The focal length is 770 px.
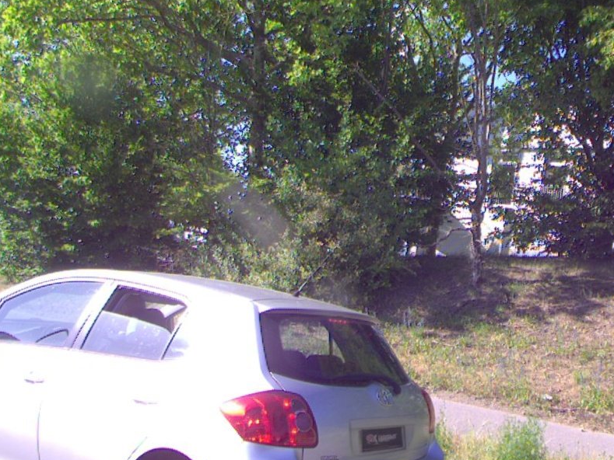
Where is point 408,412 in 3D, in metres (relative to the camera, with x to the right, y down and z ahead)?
(0.53, 0.93, 3.98)

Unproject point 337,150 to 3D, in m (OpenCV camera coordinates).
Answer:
(0.63, -1.50, 15.39)

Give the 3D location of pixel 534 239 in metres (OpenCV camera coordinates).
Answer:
(4.98, 0.18, 16.46)

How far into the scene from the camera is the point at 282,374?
374cm

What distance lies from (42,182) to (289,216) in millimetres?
6486

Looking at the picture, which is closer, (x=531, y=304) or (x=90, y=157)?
(x=531, y=304)

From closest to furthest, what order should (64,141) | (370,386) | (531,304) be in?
(370,386) < (531,304) < (64,141)

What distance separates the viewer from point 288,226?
14784 millimetres

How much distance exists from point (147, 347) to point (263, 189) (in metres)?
10.4

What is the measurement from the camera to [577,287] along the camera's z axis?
43.7 ft

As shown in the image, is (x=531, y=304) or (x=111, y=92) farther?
(x=111, y=92)

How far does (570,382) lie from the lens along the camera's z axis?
33.2ft

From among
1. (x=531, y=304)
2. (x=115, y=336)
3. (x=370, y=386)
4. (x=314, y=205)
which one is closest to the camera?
(x=370, y=386)

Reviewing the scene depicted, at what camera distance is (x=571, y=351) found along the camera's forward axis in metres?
11.1

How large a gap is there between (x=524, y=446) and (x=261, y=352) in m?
3.07

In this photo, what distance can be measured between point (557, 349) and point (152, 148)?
34.2 ft

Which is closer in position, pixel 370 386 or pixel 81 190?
pixel 370 386

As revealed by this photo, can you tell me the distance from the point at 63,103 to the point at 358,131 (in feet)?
21.3

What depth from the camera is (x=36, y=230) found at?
17798mm

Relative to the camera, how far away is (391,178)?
15.7m

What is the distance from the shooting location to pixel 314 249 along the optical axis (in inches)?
537

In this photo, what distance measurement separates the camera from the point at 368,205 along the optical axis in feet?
47.8

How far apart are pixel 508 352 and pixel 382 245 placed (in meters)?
4.17
